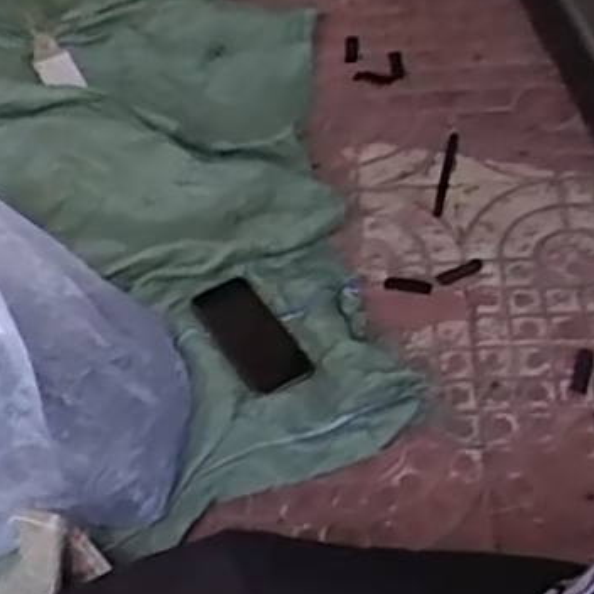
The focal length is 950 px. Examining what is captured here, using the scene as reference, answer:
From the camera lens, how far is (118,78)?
141.2 cm

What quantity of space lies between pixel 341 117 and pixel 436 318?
0.377m

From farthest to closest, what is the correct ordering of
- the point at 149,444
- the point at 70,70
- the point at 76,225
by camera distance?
the point at 70,70 → the point at 76,225 → the point at 149,444

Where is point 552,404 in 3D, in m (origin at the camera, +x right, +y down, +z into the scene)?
(0.295, 0.125, 1.124)

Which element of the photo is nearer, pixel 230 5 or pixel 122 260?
pixel 122 260

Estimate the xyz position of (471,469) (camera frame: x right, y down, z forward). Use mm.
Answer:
(193, 192, 1064)

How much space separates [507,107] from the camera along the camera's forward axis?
148.0 centimetres

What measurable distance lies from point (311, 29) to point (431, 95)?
0.237 m

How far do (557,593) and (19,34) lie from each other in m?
1.188

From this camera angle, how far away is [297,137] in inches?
53.35

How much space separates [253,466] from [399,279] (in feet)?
1.120

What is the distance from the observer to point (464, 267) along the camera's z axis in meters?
1.256

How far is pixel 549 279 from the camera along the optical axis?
1.239m

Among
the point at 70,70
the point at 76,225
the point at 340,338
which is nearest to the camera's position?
the point at 340,338

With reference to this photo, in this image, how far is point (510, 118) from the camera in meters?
1.466

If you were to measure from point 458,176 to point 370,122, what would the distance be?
6.43 inches

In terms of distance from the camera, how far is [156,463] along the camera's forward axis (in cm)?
99.4

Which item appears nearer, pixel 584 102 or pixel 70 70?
pixel 584 102

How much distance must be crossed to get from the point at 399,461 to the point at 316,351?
0.167 m

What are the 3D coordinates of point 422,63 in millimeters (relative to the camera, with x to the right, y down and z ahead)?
(194, -362, 1529)

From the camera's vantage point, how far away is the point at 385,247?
1265 mm

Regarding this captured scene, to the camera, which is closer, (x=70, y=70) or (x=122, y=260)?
(x=122, y=260)

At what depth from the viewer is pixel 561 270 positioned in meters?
1.253
